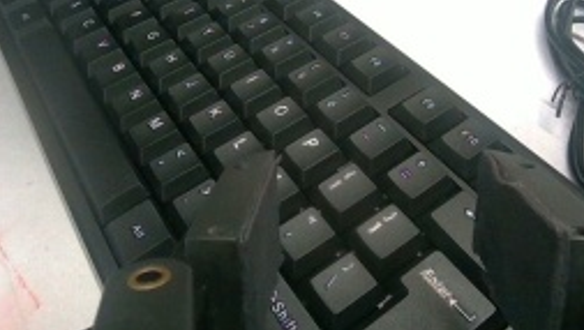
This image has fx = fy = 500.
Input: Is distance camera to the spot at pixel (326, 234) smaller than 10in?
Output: yes
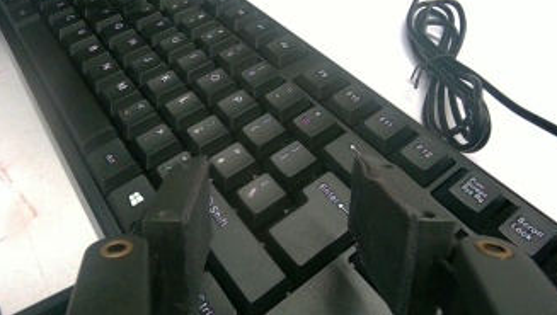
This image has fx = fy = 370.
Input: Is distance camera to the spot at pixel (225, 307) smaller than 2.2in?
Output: no
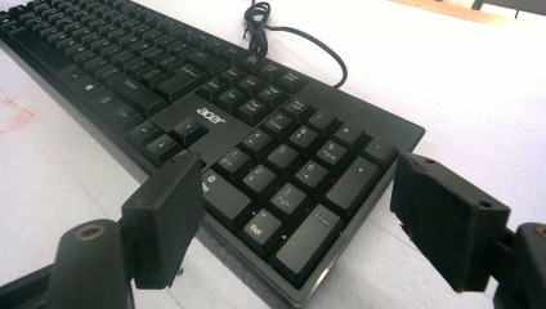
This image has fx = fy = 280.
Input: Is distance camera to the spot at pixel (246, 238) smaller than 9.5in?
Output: yes
